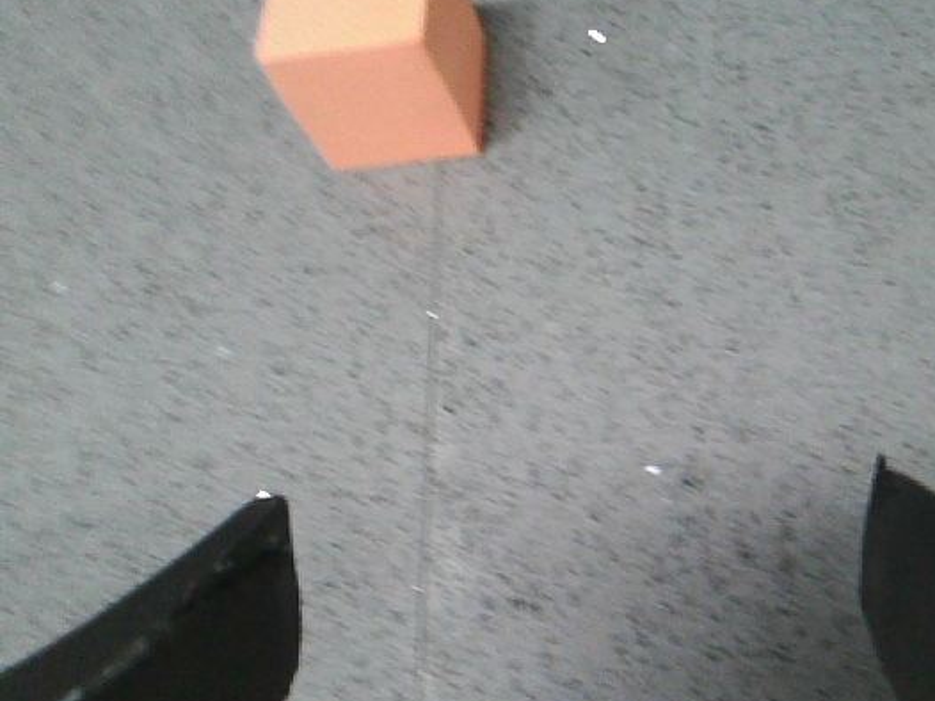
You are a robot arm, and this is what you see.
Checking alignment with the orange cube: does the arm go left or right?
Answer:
Left
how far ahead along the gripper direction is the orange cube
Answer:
~20.5 cm
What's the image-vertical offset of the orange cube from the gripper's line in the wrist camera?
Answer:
Up 5.2 cm
